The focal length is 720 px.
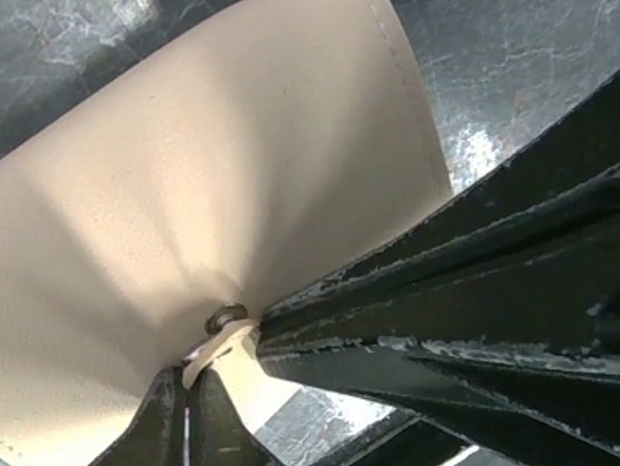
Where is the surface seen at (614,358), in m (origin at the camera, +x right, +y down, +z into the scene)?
(0.032, 0.014, 0.082)

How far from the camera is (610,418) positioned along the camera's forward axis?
112 mm

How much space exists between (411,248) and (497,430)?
4.2 centimetres

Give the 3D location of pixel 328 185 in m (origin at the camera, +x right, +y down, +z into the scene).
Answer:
(0.003, -0.009, 0.140)

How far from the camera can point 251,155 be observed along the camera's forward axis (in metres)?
0.132

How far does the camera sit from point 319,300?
0.422 ft

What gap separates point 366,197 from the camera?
145 mm

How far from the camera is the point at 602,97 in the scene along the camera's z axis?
3.84 inches

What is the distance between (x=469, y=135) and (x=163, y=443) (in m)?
0.105

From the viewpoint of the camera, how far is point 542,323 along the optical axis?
0.296 feet

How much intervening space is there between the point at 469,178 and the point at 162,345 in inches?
3.27

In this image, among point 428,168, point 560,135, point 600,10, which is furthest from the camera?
point 600,10

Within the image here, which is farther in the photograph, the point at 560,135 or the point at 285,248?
the point at 285,248

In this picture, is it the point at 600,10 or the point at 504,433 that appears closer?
the point at 504,433

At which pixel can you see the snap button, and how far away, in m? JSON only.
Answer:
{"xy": [226, 320], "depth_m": 0.141}

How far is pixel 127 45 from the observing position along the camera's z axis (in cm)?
12.5

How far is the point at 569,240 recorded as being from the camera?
0.093m
